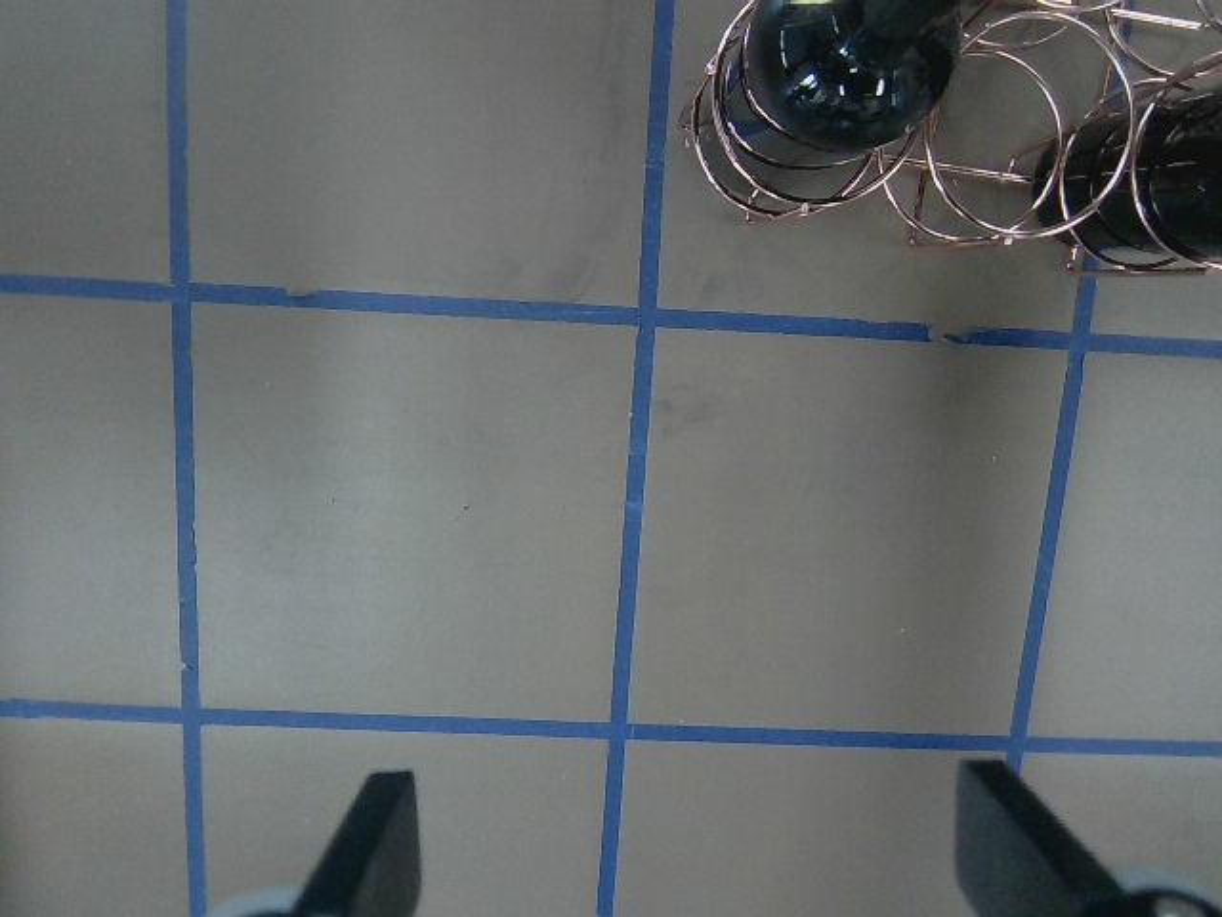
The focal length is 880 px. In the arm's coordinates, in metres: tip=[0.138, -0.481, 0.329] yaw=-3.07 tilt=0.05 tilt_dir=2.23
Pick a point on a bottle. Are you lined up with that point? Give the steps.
Bottle: pixel (842, 75)
Going straight down, the gripper lands at: (623, 486)
Gap right in the picture: about 0.067 m
Gap up in the picture: about 0.164 m
Picture right, in the arm's axes = (cos(yaw), sin(yaw)) = (cos(-3.07), sin(-3.07)) = (-0.997, -0.072)
Picture up, in the arm's axes = (-sin(yaw), cos(yaw)) = (0.072, -0.997)
Move = gap right * picture right + gap up * picture up = 0.067 * (-0.997, -0.072) + 0.164 * (0.072, -0.997) = (-0.055, -0.168) m
Goal = tip + move = (0.138, -0.481) + (-0.055, -0.168) = (0.083, -0.649) m
Length of the move = sqrt((-0.055)^2 + (-0.168)^2) = 0.177 m
Lined up (within 0.02 m)? 0.177 >= 0.02, so no
